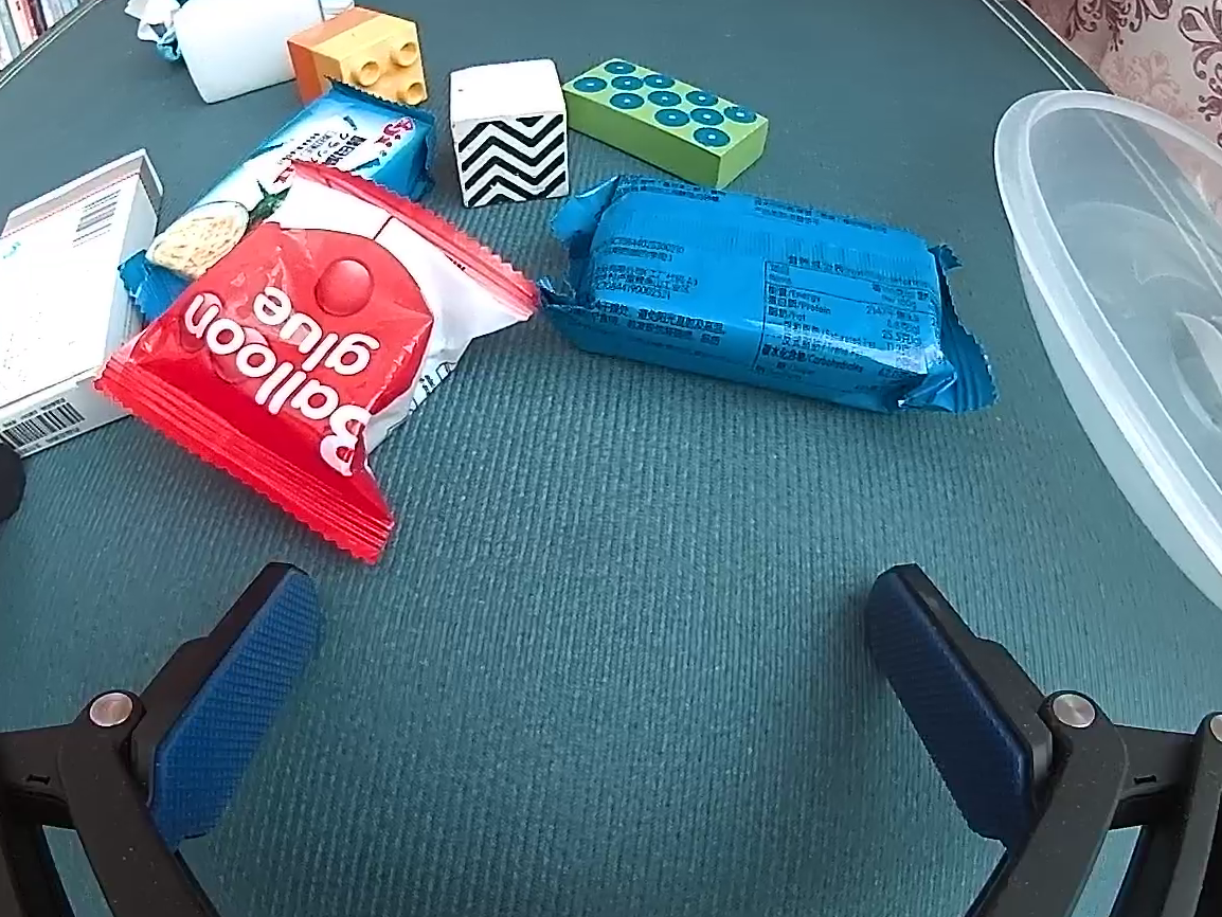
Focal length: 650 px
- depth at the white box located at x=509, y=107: 15.6cm
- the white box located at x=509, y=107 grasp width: 2.9cm
